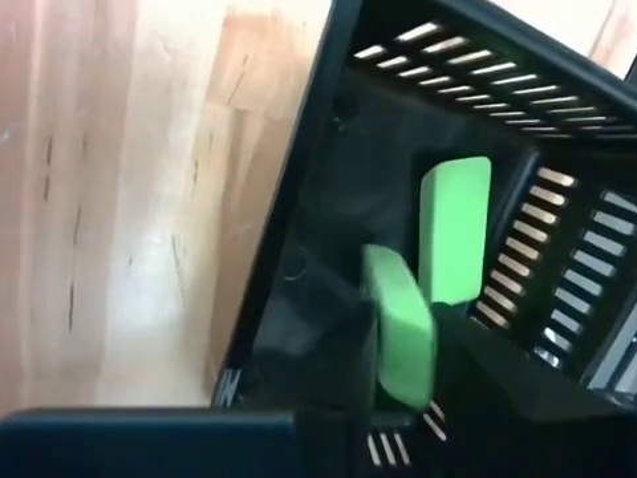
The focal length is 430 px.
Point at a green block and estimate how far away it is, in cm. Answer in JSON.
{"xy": [455, 183], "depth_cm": 13.6}
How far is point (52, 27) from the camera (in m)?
0.097
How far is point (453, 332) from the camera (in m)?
0.086
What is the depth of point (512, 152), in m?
0.150
